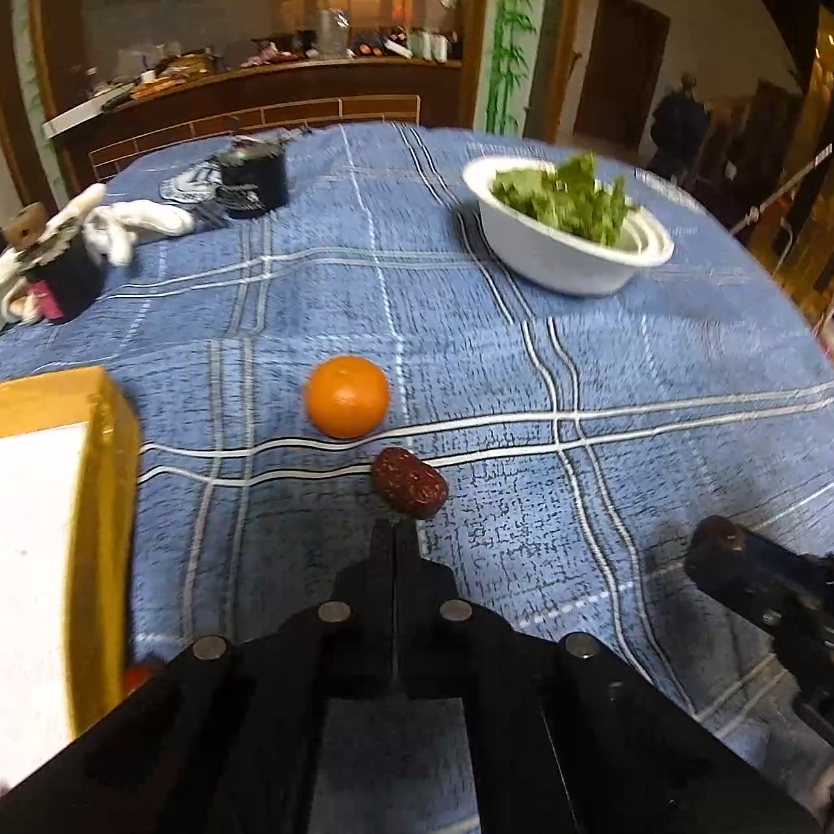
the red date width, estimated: 0.8 in
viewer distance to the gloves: 8.7 in
